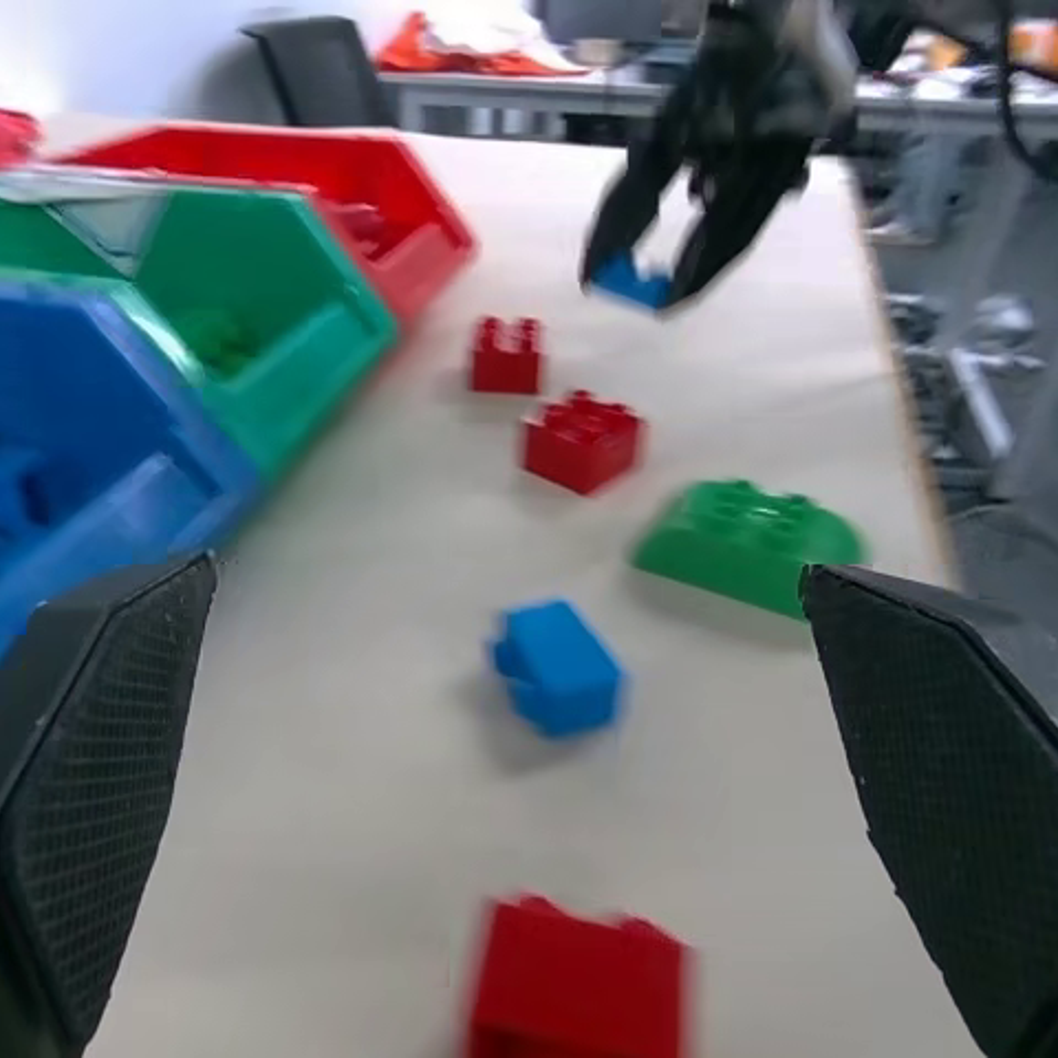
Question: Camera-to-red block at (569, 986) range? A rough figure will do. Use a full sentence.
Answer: From where the picture was taken, the red block at (569, 986) is about 124 mm away.

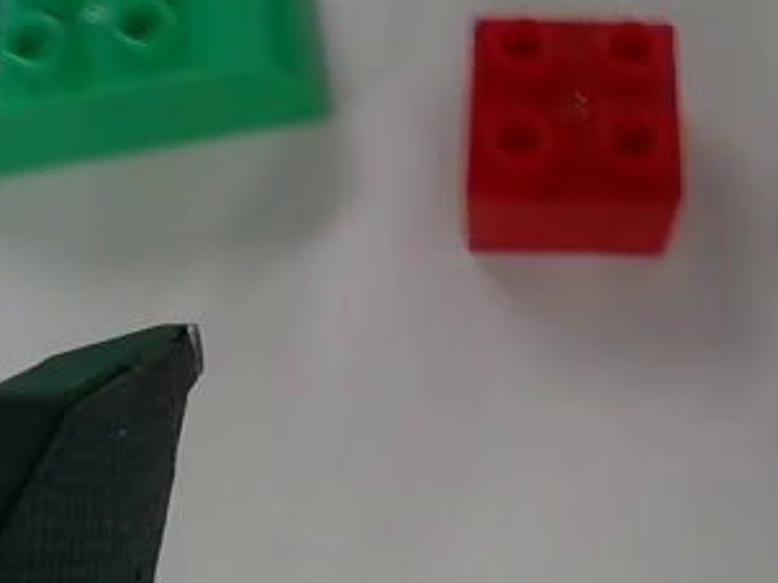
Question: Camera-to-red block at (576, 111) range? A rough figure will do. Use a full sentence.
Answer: From where the picture was taken, the red block at (576, 111) is about 151 mm away.

